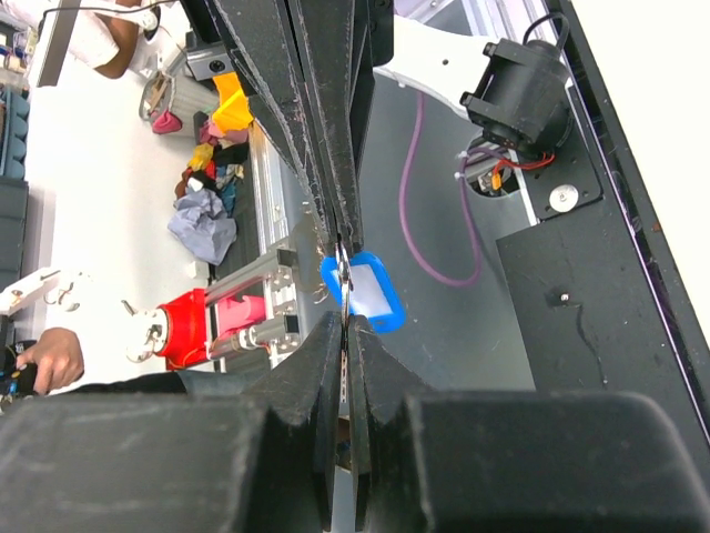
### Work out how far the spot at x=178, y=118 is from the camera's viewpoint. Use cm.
247.2

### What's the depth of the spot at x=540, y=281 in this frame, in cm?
48.1

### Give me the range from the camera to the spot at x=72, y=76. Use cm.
230.1

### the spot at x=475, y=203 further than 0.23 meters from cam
Yes.

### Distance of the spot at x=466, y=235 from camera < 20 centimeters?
No.

